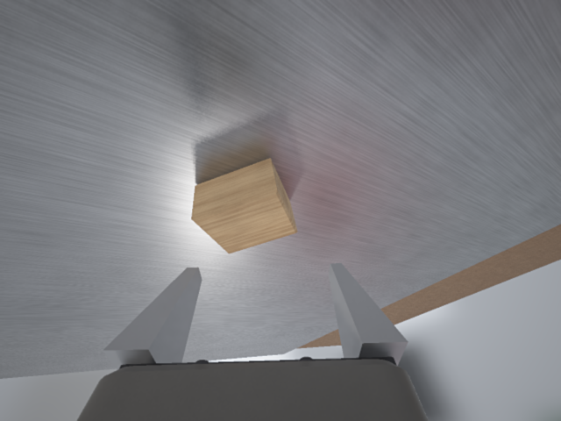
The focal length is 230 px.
Which one's further back, point (x=183, y=46) or point (x=118, y=145)? point (x=118, y=145)
Which one's further back, the block seen at (x=244, y=208) or point (x=483, y=251)? point (x=483, y=251)
Which one's further back, point (x=280, y=32) or point (x=44, y=173)? point (x=44, y=173)
How distant is point (x=118, y=145) from the block seen at (x=244, y=208)? Use cm. Roughly is fine. 8cm
What's the 3D distance point (x=483, y=251) to point (x=466, y=27)? Use cm. Roughly is fine. 35cm
distance point (x=183, y=46) and point (x=44, y=173)
Use cm. Roughly is fine. 12cm
Give me the range from the camera to point (x=126, y=133). Use cm. Roughly is fine. 13cm
What distance is there between point (x=280, y=32) and point (x=126, y=133)? Use cm. Roughly is fine. 10cm
